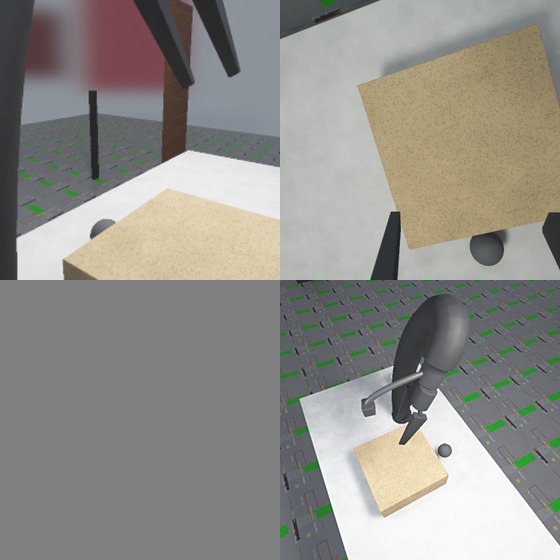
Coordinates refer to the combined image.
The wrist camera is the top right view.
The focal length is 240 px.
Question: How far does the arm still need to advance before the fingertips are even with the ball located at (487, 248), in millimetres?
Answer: It's 148mm.

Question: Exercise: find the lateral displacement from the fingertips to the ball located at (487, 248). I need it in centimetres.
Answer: For the ball located at (487, 248): 8.0cm to the right.

